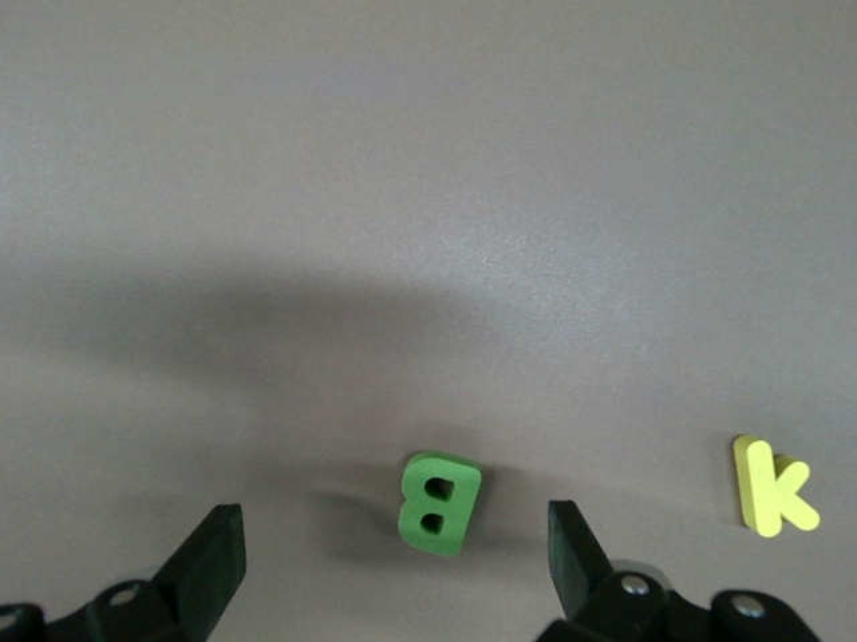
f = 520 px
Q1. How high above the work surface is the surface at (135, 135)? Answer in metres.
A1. Approx. 0.000 m

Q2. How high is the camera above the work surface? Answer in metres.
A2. Approx. 0.172 m

